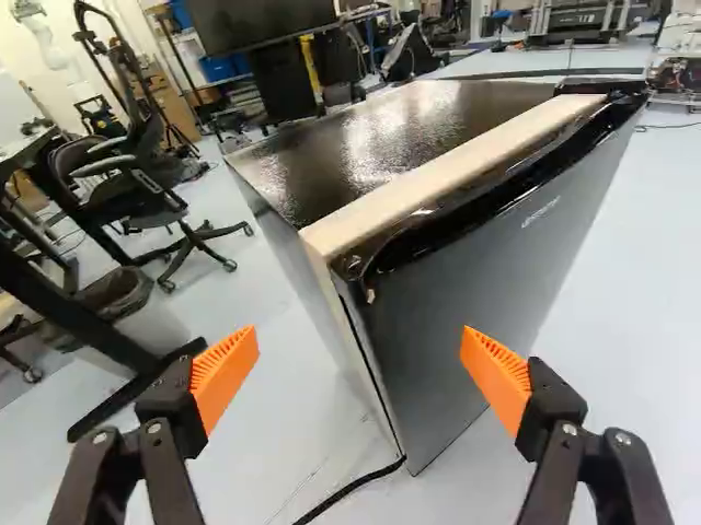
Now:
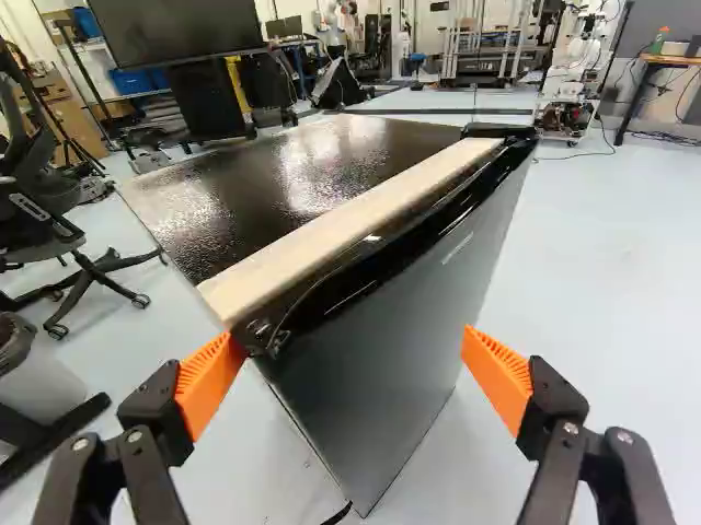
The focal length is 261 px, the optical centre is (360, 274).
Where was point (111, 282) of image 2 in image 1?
[207, 248]
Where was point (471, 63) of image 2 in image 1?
[567, 16]
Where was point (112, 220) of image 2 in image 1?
[206, 195]
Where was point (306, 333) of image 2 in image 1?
[390, 272]
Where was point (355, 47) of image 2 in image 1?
[430, 10]
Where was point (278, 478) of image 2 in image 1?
[338, 426]
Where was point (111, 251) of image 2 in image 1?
[206, 222]
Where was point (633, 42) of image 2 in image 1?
out of view
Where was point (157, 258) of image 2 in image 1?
[242, 229]
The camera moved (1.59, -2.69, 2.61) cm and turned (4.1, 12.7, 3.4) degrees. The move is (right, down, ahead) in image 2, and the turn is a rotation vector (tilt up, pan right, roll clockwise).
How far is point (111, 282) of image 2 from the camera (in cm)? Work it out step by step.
Match in image 1: (207, 248)
Lens distortion: small
Without the rotation = (207, 248) rotated by (-4.1, -12.7, -3.4) degrees = (116, 276)
Disparity in y = 276 - 282 = -6 px, too small to triangulate
Estimated depth ~ 125.2 cm
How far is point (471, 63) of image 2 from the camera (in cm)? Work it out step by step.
Match in image 1: (567, 16)
Lens distortion: too large to triangulate
Estimated depth ~ 460.1 cm
